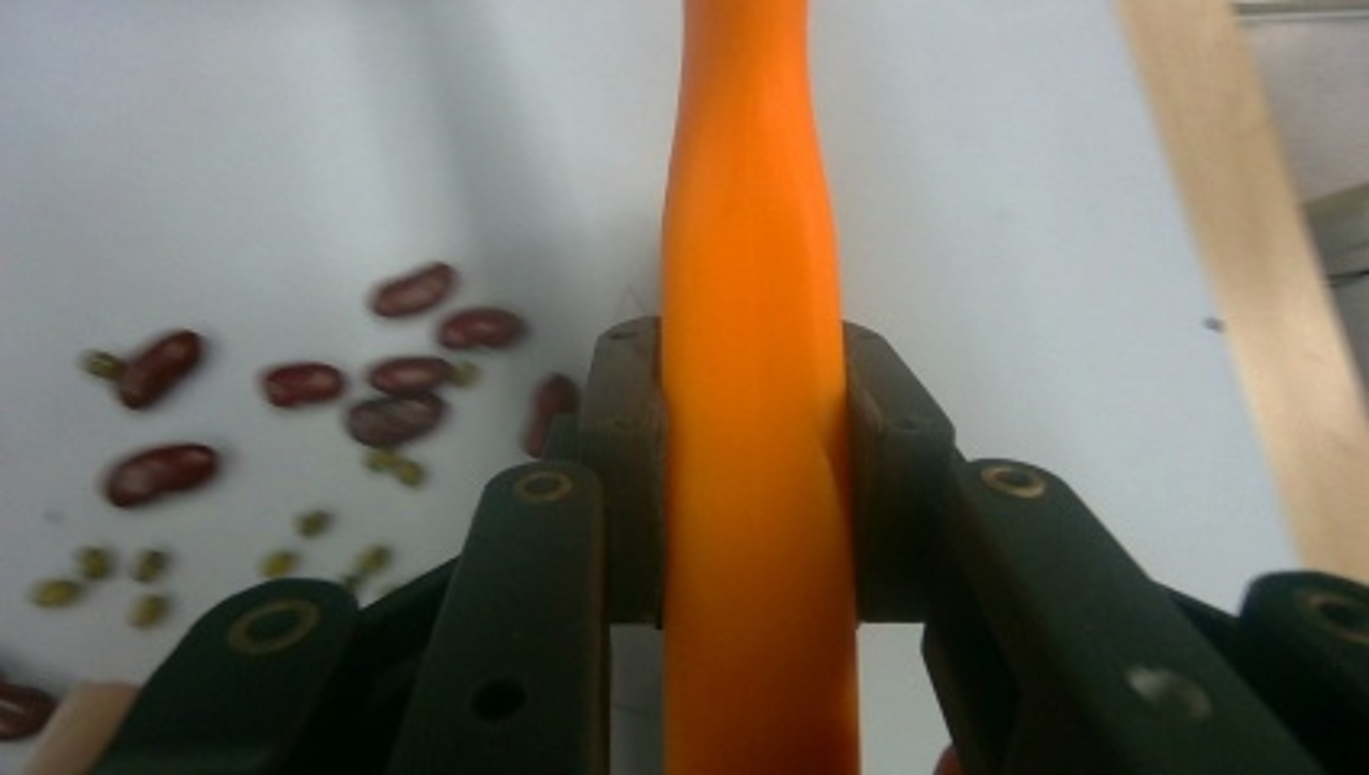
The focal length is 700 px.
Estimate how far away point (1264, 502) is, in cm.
21.4
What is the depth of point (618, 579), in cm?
7.1
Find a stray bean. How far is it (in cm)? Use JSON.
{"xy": [179, 466], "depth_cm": 11.5}
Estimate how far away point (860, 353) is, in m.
0.086
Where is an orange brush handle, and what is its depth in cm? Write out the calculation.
Pixel: (753, 372)
Endpoints: (663, 388), (844, 386)
Apparent span = √((844 − 663)² + (388 − 386)²) = 181 px
True span ≈ 1.9 cm
Distance from the camera = focal length × true span ÷ apparent span = 700 × 1.9 ÷ 181 = 7.3 cm
